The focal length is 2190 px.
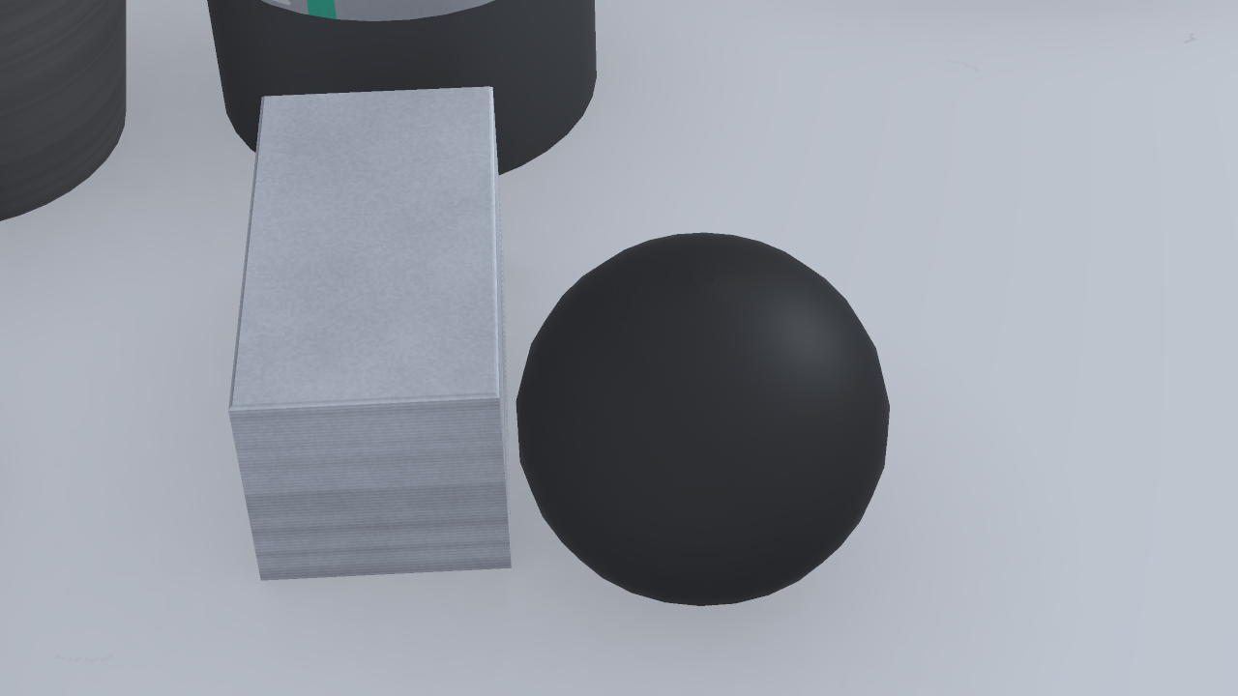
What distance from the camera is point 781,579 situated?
322 mm

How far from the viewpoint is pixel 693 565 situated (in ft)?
1.031

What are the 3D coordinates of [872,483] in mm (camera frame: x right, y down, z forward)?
(38, 20, 324)

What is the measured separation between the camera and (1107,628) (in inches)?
13.36

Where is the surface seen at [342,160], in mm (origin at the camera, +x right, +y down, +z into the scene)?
(-46, -31, 363)

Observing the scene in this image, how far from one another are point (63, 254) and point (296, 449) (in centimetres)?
10.2

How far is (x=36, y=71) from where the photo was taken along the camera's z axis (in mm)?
393

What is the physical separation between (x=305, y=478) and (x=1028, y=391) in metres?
0.127

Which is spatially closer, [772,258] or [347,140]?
[772,258]

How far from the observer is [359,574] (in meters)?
0.348

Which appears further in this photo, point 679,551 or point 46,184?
point 46,184

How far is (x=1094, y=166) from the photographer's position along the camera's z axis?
16.63 inches

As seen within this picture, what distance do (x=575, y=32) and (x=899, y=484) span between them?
0.378 feet

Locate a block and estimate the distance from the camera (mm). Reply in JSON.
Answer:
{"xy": [374, 337], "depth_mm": 332}

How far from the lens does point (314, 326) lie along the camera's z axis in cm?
33.4

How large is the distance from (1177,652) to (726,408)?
86mm

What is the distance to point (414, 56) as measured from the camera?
39.7 centimetres
